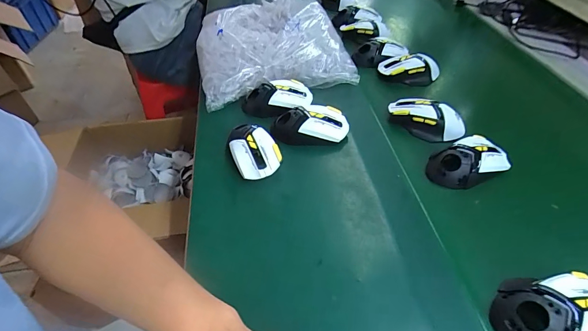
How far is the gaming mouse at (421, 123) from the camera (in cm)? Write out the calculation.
Edge pixels: (387, 111), (466, 127)
Actual size ≈ 12.8 cm
Size in the image = √((466 − 387)² + (127 − 111)²) = 81 px
Focal length ≈ 330 px
Depth = focal length × actual size ÷ size in the image = 330 × 12.8 ÷ 81 = 52.1 cm
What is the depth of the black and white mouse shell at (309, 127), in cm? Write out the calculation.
Edge pixels: (270, 127), (349, 126)
Actual size ≈ 12.3 cm
Size in the image = √((349 − 270)² + (127 − 126)²) = 79 px
Depth = focal length × actual size ÷ size in the image = 330 × 12.3 ÷ 79 = 51.4 cm
